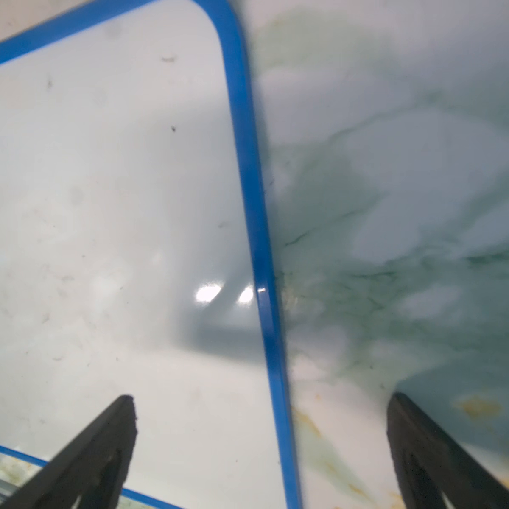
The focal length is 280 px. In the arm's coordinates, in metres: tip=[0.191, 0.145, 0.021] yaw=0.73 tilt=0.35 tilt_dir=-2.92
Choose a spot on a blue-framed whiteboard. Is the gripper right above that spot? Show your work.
Blue-framed whiteboard: pixel (49, 227)
Where the gripper would land: (263, 380)
Error right in the image: about -0.096 m
Error up in the image: about 0.050 m
Image right, in the arm's axes = (cos(yaw), sin(yaw)) = (cos(0.73), sin(0.73)) = (0.745, 0.667)
Image up, in the arm's axes = (-sin(yaw), cos(yaw)) = (-0.667, 0.745)
Move = error right * image right + error up * image up = -0.096 * (0.745, 0.667) + 0.050 * (-0.667, 0.745) = (-0.105, -0.027) m
Goal = tip + move = (0.191, 0.145) + (-0.105, -0.027) = (0.086, 0.118) m
Distance to move = sqrt((-0.105)^2 + (-0.027)^2) = 0.108 m
Lined up (within 0.02 m)? 0.108 >= 0.02, so no
